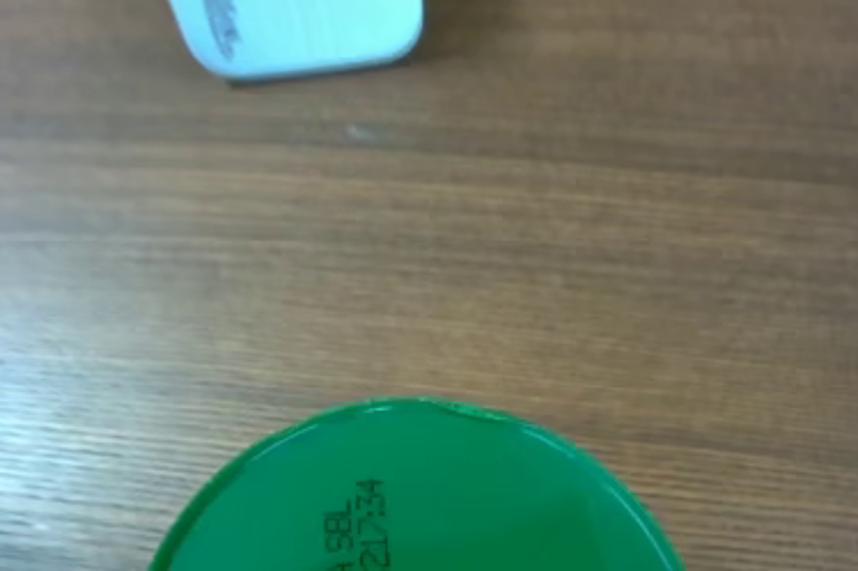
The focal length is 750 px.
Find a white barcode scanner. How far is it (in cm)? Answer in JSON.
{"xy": [287, 12], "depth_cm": 26.5}
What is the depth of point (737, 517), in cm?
21.4
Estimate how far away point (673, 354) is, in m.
0.235
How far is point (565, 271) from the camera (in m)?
0.249
